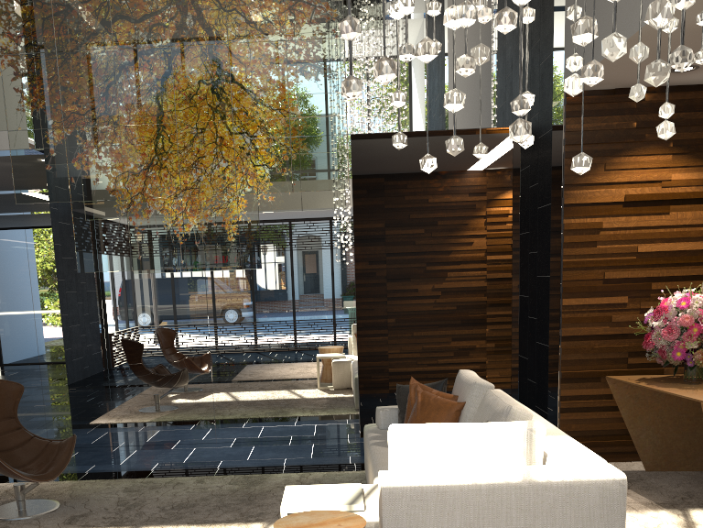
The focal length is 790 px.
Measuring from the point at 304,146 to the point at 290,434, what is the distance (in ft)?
8.82

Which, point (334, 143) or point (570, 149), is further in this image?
point (334, 143)

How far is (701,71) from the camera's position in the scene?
5.84 metres

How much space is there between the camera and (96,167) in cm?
658

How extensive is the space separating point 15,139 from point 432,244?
5.47 m

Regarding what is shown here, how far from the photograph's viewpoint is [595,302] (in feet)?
20.3

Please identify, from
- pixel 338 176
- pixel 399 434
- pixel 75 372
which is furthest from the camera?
pixel 75 372

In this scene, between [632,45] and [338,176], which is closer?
[632,45]

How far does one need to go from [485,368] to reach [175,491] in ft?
18.8

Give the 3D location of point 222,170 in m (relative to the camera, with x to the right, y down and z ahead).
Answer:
(-1.04, -0.73, 6.60)

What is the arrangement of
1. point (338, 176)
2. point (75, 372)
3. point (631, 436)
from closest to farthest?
1. point (631, 436)
2. point (338, 176)
3. point (75, 372)

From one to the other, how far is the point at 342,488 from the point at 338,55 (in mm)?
3833

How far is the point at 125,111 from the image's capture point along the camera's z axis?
6.60 meters

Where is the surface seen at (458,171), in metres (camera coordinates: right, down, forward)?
(1.34, -1.12, 10.51)

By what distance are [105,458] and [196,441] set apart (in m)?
0.92

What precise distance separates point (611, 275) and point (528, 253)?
3.71 ft

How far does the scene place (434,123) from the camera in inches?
298

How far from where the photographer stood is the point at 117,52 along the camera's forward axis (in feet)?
21.7

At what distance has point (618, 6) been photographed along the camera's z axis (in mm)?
5116

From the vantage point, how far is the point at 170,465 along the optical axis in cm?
658

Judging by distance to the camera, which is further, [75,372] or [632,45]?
[75,372]

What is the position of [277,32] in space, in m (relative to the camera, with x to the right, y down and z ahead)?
(-0.58, -1.75, 6.63)

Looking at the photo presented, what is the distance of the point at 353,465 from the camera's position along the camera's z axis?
6.38 m
